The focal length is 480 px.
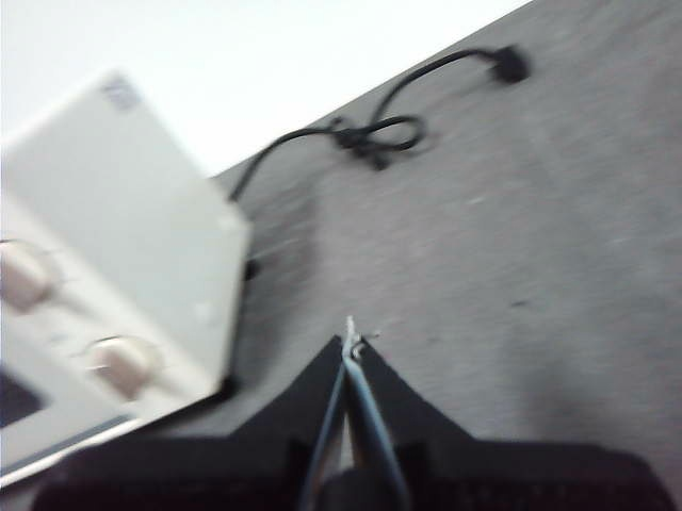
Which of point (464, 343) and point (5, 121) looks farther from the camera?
point (5, 121)

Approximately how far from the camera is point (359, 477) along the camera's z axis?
0.306 ft

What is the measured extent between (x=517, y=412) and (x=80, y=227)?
23.9cm

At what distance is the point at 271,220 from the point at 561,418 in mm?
386

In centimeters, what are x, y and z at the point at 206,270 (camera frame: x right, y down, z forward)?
(-10.5, 1.2, 35.1)

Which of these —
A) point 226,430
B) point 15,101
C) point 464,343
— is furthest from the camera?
point 15,101

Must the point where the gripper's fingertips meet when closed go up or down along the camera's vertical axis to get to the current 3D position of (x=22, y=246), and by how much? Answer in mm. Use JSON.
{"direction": "up", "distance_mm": 30}

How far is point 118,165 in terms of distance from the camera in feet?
1.007

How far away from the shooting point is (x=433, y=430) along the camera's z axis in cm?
8.2

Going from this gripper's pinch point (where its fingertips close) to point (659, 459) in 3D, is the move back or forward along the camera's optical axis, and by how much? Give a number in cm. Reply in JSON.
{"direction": "forward", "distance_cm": 5.4}

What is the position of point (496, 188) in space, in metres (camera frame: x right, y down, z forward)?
(0.115, -0.051, 0.377)

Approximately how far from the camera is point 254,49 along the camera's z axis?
0.686 metres

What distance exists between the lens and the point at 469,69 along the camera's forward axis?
593 millimetres

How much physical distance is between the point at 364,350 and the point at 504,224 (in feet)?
0.825

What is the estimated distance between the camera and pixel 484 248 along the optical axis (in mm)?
329

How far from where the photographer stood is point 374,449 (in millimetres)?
88

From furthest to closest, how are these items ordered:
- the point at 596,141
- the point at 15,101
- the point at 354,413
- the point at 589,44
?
1. the point at 15,101
2. the point at 589,44
3. the point at 596,141
4. the point at 354,413

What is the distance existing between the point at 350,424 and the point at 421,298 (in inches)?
8.26

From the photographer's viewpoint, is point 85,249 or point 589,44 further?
point 589,44

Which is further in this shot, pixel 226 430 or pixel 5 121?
pixel 5 121

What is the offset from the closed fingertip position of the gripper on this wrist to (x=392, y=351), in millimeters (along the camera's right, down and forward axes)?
(27, 35, 165)

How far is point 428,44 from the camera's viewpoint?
0.705 meters

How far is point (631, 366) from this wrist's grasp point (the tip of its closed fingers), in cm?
15.7

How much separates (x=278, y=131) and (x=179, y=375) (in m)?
0.539

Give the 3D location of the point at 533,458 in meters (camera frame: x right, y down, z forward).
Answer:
(0.021, 0.024, 0.056)

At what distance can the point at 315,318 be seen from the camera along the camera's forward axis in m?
0.361

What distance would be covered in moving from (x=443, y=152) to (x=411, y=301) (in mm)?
198
